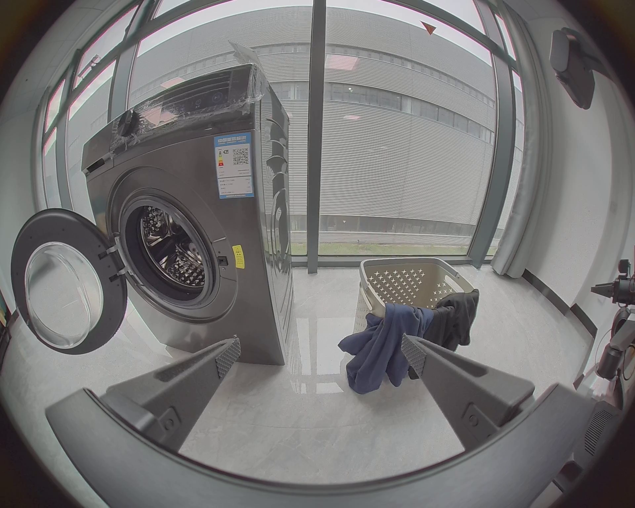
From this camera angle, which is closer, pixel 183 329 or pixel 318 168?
pixel 183 329

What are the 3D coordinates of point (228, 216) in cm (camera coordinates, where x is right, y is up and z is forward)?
(-17.0, 7.2, 30.2)

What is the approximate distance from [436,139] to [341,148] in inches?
27.16

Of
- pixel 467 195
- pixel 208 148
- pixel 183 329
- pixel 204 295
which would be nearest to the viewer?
pixel 208 148

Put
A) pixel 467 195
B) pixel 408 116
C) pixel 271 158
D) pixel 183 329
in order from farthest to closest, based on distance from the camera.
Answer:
pixel 467 195, pixel 408 116, pixel 183 329, pixel 271 158

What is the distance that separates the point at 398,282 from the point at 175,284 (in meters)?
0.836

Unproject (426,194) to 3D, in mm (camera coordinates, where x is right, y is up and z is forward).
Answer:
(792, 431, 1078)

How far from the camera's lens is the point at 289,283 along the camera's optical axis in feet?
2.349

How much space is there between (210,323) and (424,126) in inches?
60.25

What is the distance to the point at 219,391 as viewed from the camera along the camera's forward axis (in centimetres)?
45.7

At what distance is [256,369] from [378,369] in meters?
0.447

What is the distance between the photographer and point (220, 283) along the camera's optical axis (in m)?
0.386

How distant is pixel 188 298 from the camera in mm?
432

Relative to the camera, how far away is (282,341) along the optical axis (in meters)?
0.529

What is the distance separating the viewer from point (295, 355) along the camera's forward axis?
2.059ft

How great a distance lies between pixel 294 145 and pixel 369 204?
0.606 m

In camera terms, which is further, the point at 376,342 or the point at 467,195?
the point at 467,195

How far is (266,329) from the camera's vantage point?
457 millimetres

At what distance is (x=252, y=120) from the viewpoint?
0.227 m

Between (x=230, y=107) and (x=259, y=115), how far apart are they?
0.054 metres

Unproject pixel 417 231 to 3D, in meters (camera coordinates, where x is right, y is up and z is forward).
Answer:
(0.780, 0.174, 1.214)

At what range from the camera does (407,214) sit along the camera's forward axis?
3.759ft

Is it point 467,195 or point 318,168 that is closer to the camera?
point 318,168
